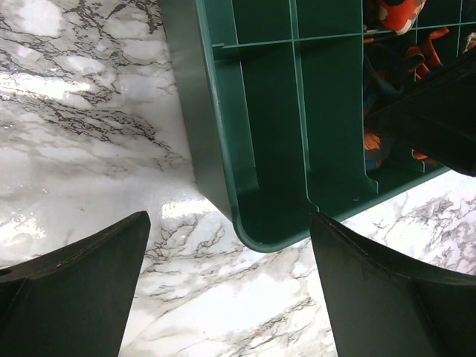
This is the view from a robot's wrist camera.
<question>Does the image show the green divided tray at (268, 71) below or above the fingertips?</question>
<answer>The green divided tray at (268, 71) appears above the fingertips in the image.</answer>
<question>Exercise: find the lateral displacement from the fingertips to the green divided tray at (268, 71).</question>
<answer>Estimate: 2.6 centimeters right.</answer>
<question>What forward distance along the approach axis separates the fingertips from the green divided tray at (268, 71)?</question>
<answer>10.0 centimeters forward.</answer>
